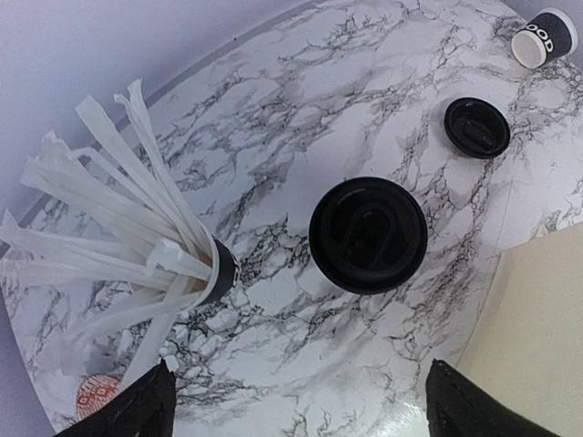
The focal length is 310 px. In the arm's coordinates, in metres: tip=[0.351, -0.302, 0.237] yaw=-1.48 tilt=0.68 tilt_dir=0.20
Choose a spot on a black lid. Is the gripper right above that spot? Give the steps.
Black lid: at (367, 227)
Spot straight below the gripper: (320, 326)
Offset right in the image ≈ 0.039 m
Offset up in the image ≈ 0.078 m
Image right, in the arm's axes = (cos(yaw), sin(yaw)) = (cos(-1.48), sin(-1.48)) = (0.091, -0.996)
Image up, in the arm's axes = (-sin(yaw), cos(yaw)) = (0.996, 0.091)
Move = offset right × image right + offset up × image up = 0.039 × (0.091, -0.996) + 0.078 × (0.996, 0.091) = (0.081, -0.032) m
Target = tip + move = (0.351, -0.302) + (0.081, -0.032) = (0.432, -0.334) m
Length of the move = √(0.081² + (-0.032)²) = 0.087 m
Lined up (within 0.02 m)? 0.087 ≥ 0.02, so no
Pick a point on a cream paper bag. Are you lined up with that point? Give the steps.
Cream paper bag: at (523, 355)
Spot straight below the gripper: (320, 326)
Offset right in the image ≈ 0.165 m
Offset up in the image ≈ -0.029 m
Image right, in the arm's axes = (cos(yaw), sin(yaw)) = (cos(-1.48), sin(-1.48)) = (0.091, -0.996)
Image up, in the arm's axes = (-sin(yaw), cos(yaw)) = (0.996, 0.091)
Move = offset right × image right + offset up × image up = 0.165 × (0.091, -0.996) + (-0.029) × (0.996, 0.091) = (-0.014, -0.167) m
Target = tip + move = (0.351, -0.302) + (-0.014, -0.167) = (0.337, -0.469) m
Length of the move = √((-0.014)² + (-0.167)²) = 0.168 m
Lined up (within 0.02 m)? 0.168 ≥ 0.02, so no
